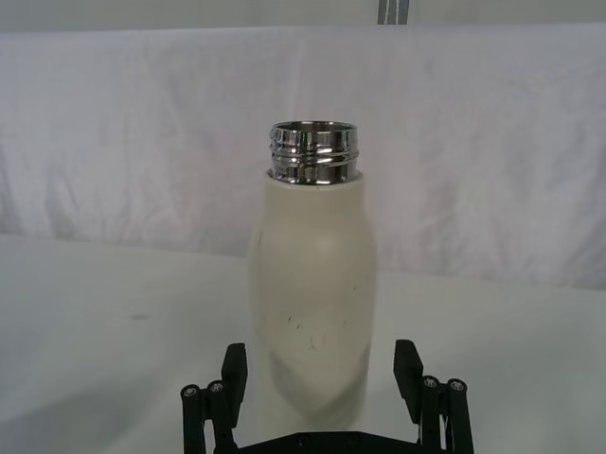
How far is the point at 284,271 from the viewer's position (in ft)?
0.547

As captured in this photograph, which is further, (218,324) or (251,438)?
(218,324)

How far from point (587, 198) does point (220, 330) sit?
1.642ft

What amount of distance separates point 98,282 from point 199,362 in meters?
0.223

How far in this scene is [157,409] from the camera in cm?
29.7

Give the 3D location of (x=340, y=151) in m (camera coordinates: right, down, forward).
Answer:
(0.015, -0.035, 0.161)

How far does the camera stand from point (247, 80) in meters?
0.512

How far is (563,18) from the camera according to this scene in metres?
0.609

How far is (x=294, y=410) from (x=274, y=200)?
110mm

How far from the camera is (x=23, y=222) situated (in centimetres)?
68.1

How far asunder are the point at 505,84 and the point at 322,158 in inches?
16.44

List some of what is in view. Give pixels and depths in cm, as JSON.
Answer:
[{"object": "thermos", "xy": [312, 321], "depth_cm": 17.1}]

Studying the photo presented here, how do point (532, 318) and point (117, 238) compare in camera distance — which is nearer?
point (532, 318)

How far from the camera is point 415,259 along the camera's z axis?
0.565 m

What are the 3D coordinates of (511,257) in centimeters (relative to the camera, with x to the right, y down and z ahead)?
(29.9, 3.6, 53.8)

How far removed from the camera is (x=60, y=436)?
27.4 centimetres

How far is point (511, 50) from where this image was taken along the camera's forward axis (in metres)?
0.449
